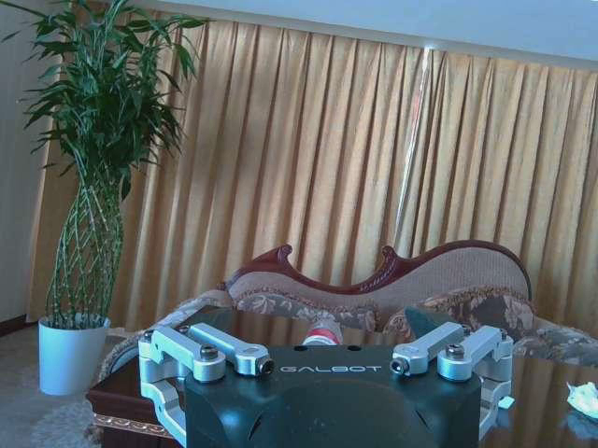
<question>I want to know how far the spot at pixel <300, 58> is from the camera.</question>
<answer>2547mm.</answer>
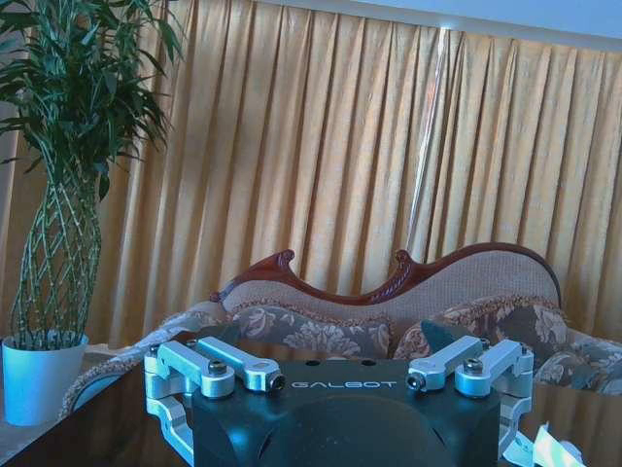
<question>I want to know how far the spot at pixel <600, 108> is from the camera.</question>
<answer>2394mm.</answer>
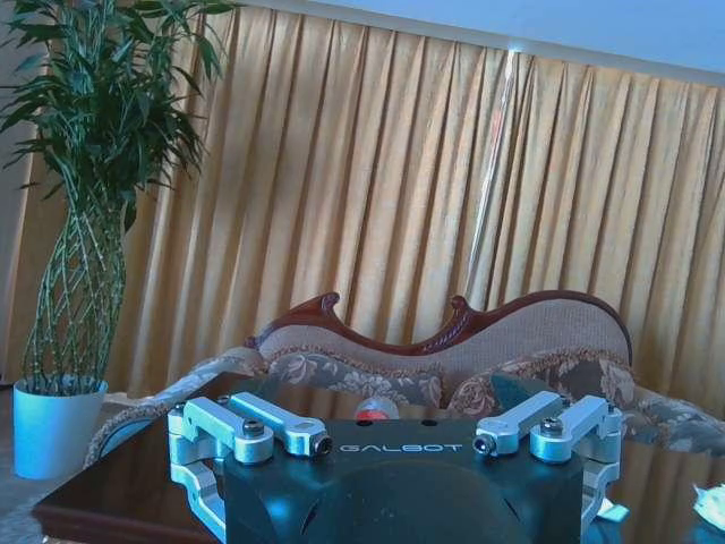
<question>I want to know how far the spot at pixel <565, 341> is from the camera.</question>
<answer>1884mm.</answer>
